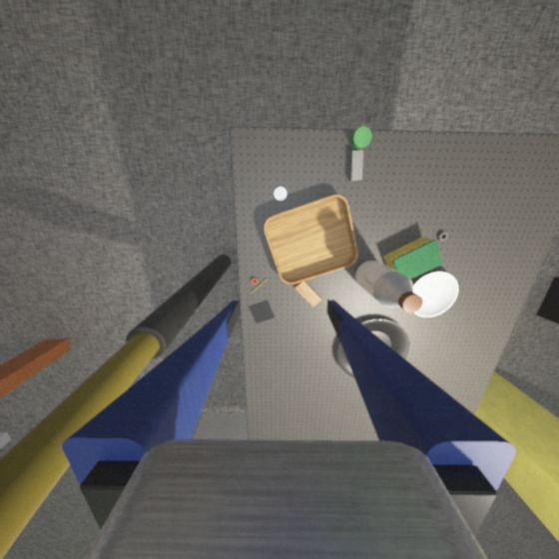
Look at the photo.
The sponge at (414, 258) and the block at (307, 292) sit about 0.22 metres from each other.
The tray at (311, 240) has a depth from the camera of 0.42 metres.
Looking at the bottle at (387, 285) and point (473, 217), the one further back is point (473, 217).
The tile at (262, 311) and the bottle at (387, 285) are 0.27 metres apart.
